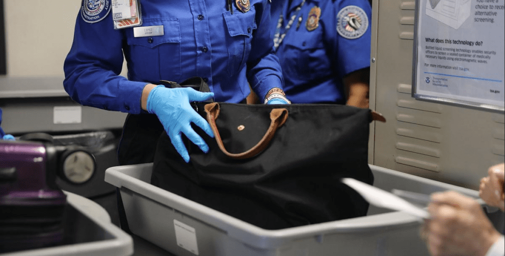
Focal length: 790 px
> which one is more distant the black duffel bag at column 274, row 163 or the name tag at column 148, row 30
Probably the name tag.
> Depth of the blue nitrile glove at column 179, row 115 from the viewer?
Estimated at 5.6 ft.
> As seen in the photo, which lies farther from the camera: the spot at column 276, row 183 or the spot at column 233, row 16?
I'd go with the spot at column 233, row 16.
> Are the camera and the leather handle strap at column 260, row 145 separated by more than 10 ft? Return a boolean.
False
> Give the depth of the spot at column 153, row 209 relative to the camera.
Approximately 5.4 ft.
> Looking at this photo, what's the depth of the spot at column 173, row 115?
The depth is 5.7 ft.
> How distant is the leather handle strap at column 260, row 145 from the blue nitrile glove at column 179, row 115?
I'd say 0.8 ft.
